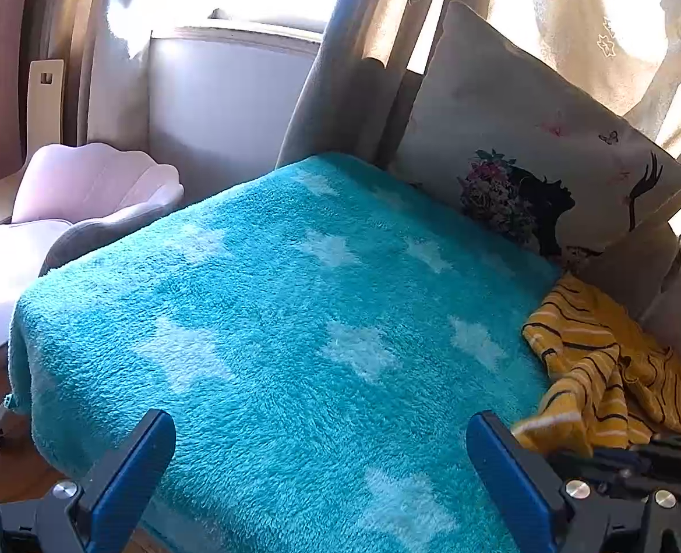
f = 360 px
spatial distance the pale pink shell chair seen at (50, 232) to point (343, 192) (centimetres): 71.7
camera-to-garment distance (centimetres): 26.8
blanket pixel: (278, 325)
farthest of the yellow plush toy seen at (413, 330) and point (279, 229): not in view
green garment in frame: 0
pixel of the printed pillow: (528, 151)
